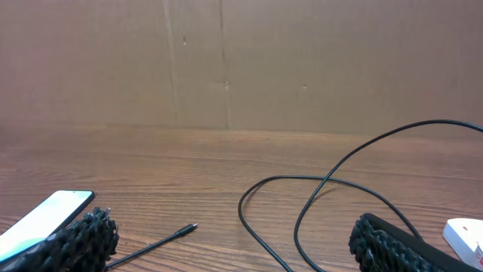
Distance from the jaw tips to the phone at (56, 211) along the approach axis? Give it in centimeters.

22.0 cm

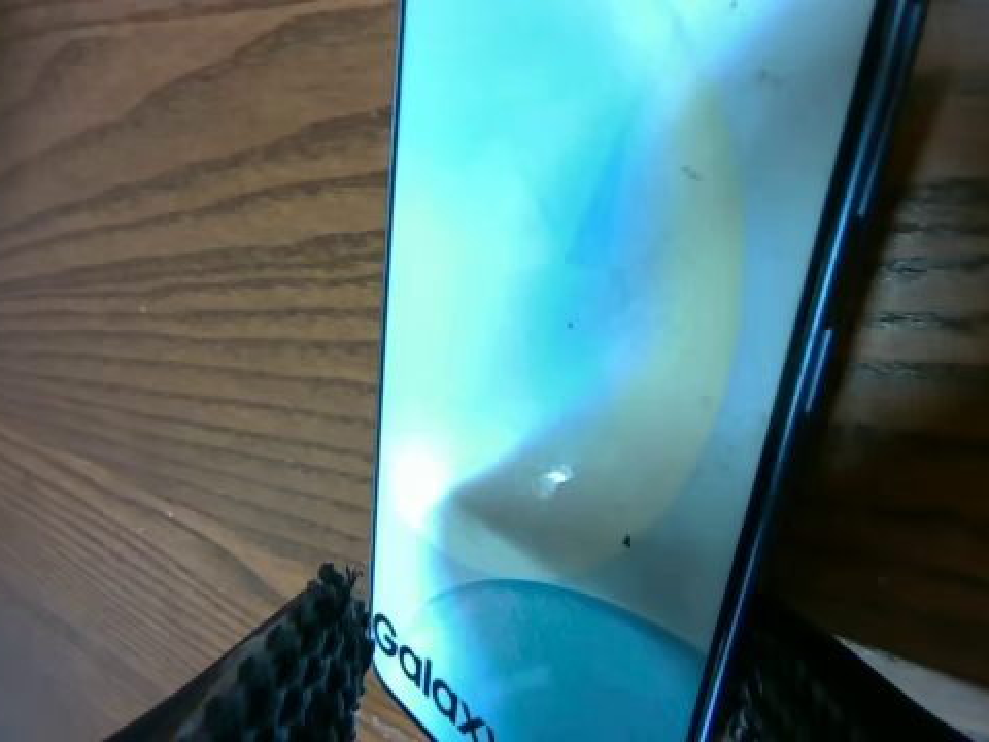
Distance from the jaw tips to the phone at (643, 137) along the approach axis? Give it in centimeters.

1.9 cm

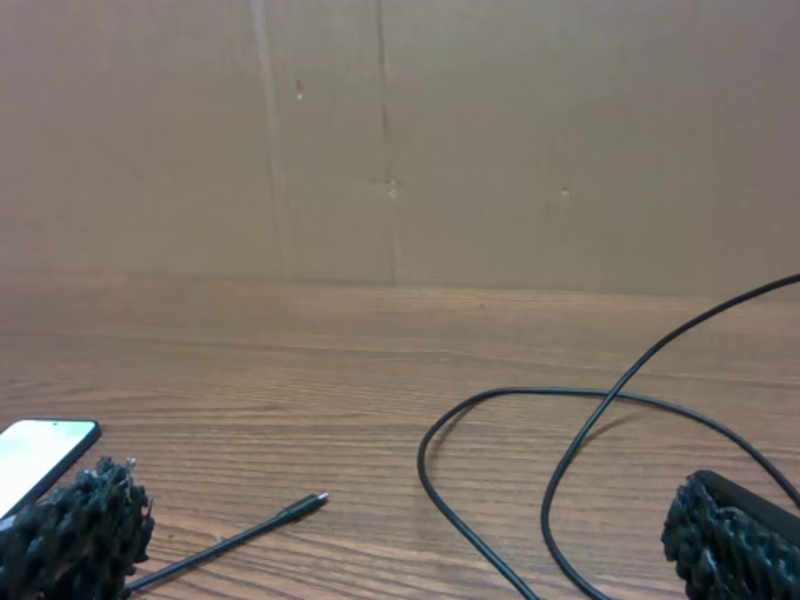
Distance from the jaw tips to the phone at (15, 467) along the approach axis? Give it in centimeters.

22.0 cm

